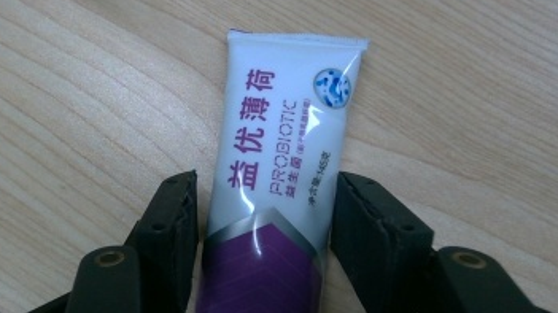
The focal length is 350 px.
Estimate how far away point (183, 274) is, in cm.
7.8
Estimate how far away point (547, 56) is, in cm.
11.7
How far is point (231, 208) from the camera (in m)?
0.09
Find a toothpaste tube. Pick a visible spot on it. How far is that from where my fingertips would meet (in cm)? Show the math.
Where the fingertips would meet: pixel (263, 196), depth ~ 11.2 cm
Toothpaste tube: pixel (291, 70), depth ~ 10.5 cm
Forward = object depth - fingertip depth = 10.5 - 11.2 = -0.7 cm
Right of the fingertips ~ 0.8 cm
Down from the fingertips ~ -3.9 cm
Total distance = sqrt(forward**2 + right**2 + down**2) = sqrt((-0.7)**2 + 0.8**2 + (-3.9)**2) = 4.0 cm
